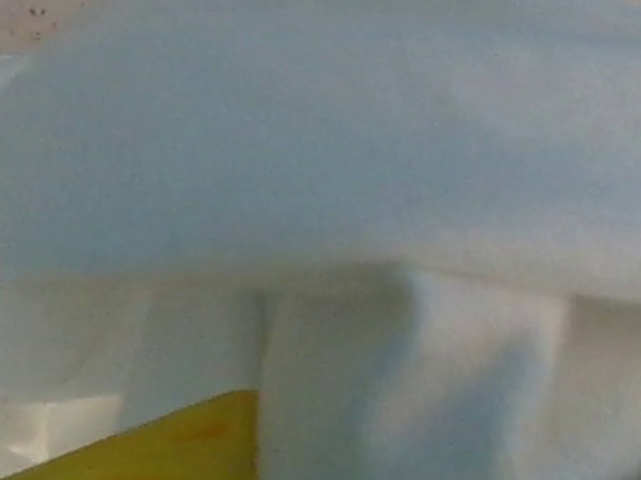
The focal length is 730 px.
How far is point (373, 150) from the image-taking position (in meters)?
0.078

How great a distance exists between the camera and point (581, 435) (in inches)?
2.63

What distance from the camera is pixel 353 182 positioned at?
0.250 ft

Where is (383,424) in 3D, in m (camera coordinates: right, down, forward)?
(0.005, 0.016, 0.066)

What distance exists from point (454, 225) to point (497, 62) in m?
0.024

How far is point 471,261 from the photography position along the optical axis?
69mm

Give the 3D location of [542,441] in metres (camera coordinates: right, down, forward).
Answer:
(0.019, 0.017, 0.066)

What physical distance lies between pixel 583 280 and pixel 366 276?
0.020m

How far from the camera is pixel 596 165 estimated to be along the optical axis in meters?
0.074

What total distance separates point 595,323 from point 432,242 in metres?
0.018

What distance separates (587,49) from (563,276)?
29 mm

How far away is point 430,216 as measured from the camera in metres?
0.071

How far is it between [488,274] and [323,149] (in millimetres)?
23

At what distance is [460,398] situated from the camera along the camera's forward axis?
6.6 centimetres

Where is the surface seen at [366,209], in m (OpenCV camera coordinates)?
(0.005, -0.003, 0.073)

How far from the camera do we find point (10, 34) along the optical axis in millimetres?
232

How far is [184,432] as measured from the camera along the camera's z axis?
80 millimetres
